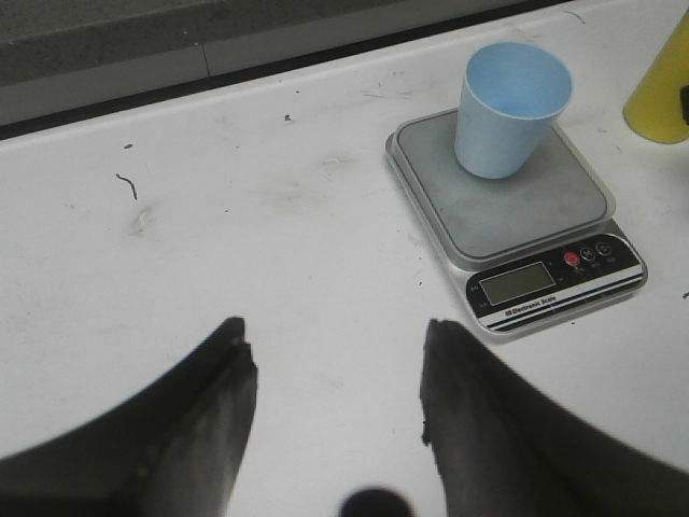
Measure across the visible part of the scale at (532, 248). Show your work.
True size ≈ 14.9 cm
Edges: (436, 251), (591, 170)
Apparent size = √((591 − 436)² + (251 − 170)²) = 175 px
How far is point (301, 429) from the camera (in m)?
0.359
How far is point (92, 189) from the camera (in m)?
0.455
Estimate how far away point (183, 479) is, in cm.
7.7
